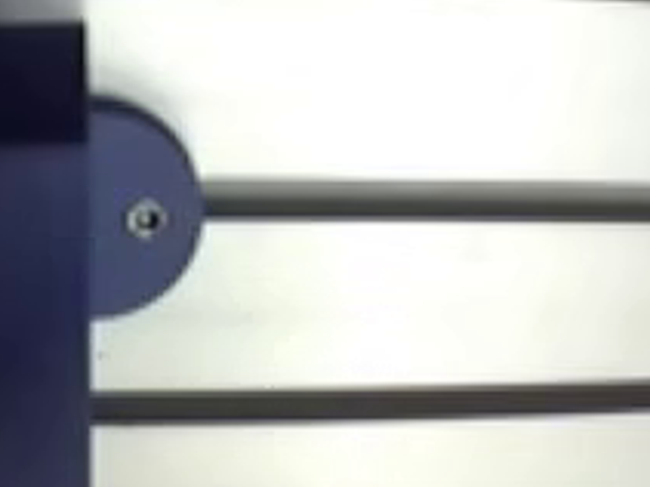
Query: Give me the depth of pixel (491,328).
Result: approximately 10 inches
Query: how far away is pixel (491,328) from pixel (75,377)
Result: approximately 5 inches
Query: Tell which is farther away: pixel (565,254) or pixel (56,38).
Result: pixel (565,254)
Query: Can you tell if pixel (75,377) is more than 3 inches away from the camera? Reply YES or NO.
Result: YES
